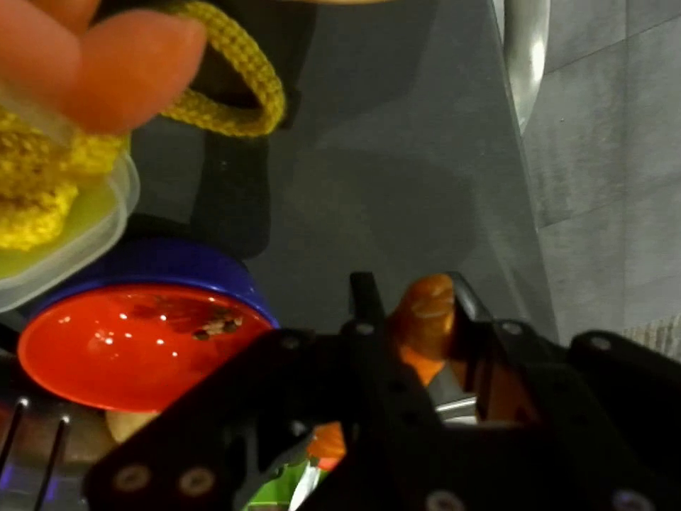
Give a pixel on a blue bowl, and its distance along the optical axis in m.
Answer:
(174, 263), 0.250 m

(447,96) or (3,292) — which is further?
(447,96)

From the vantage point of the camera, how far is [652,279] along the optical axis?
224.8 centimetres

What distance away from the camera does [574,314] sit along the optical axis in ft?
8.025

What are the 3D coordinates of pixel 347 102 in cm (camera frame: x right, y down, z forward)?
(0.3, -6.8, 23.3)

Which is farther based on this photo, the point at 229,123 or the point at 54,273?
the point at 229,123

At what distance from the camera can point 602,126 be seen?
5.016 feet

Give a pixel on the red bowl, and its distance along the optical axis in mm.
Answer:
(125,355), 311 mm

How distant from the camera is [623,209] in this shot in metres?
1.848

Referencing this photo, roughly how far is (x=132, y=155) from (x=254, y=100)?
6.6 centimetres

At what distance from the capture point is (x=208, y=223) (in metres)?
0.281

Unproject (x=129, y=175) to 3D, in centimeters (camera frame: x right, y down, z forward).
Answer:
(-7.0, -2.7, 17.0)

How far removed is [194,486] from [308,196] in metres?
0.205

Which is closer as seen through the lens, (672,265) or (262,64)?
(262,64)

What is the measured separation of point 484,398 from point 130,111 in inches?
4.37

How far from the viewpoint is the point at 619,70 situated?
137.7 cm

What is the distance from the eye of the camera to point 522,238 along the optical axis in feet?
1.067

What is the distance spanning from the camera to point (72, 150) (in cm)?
14.3

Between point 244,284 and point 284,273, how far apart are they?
0.049 meters

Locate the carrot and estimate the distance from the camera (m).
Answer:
(426, 313), 0.148 m

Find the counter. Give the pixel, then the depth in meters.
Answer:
[351, 184], 0.272 meters
